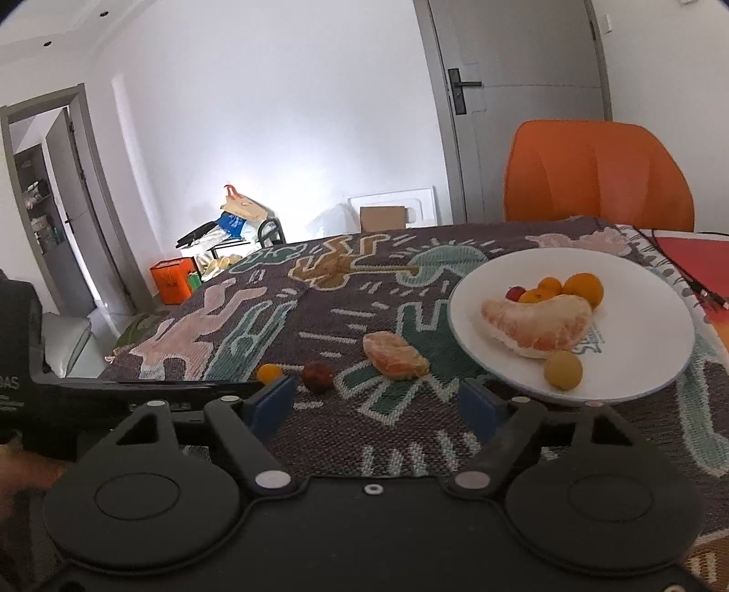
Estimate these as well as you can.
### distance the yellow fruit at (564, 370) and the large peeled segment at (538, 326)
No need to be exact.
~39 millimeters

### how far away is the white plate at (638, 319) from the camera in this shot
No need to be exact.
~226 millimeters

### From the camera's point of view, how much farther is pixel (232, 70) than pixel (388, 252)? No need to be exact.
~1051 millimeters

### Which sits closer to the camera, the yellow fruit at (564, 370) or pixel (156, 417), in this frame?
Pixel (156, 417)

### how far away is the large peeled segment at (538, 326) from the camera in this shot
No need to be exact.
~223 millimeters

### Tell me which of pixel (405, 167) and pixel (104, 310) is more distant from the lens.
Pixel (104, 310)

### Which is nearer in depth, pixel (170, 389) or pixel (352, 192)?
Pixel (170, 389)

